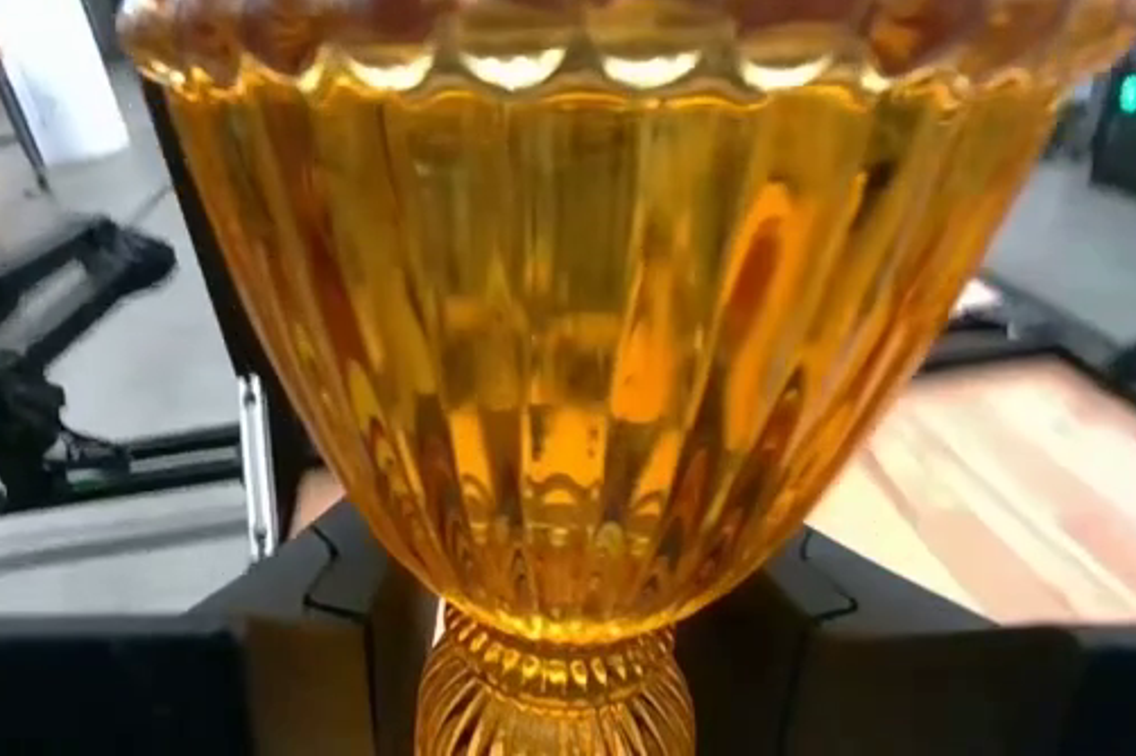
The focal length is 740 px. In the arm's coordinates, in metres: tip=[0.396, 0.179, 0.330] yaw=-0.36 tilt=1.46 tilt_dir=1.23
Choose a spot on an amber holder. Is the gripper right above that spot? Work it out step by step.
Amber holder: at (614, 281)
Where the gripper would land: below the image
Offset right in the image ~ 0.008 m
Offset up in the image ~ -0.040 m (as if seen from straight overhead; perspective puts the point's pixel above the landing spot)
Image right, in the arm's axes = (cos(yaw), sin(yaw)) = (cos(-0.36), sin(-0.36)) = (0.936, -0.352)
Image up, in the arm's axes = (-sin(yaw), cos(yaw)) = (0.352, 0.936)
Move = offset right * image right + offset up * image up = 0.008 * (0.936, -0.352) + (-0.040) * (0.352, 0.936) = (-0.007, -0.040) m
Goal = tip + move = (0.396, 0.179) + (-0.007, -0.040) = (0.389, 0.139) m
Distance to move = sqrt((-0.007)**2 + (-0.040)**2) = 0.041 m
Lined up (within 0.02 m)? 0.041 >= 0.02, so no
